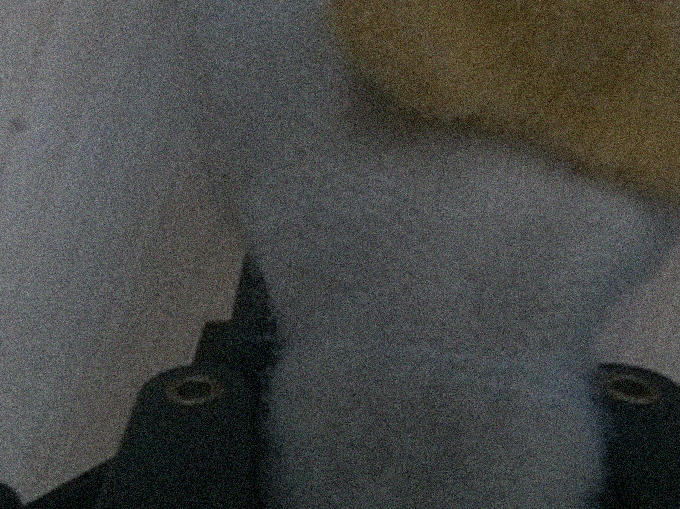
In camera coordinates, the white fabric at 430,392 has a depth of 2.6 inches.
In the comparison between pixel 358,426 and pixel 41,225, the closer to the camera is pixel 358,426.
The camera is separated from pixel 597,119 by 2.8 inches.
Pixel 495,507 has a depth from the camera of 2.5 inches.
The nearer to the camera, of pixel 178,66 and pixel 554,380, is pixel 554,380.
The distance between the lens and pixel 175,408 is 2.9 inches.
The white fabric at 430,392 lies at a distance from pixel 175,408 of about 1.1 inches.
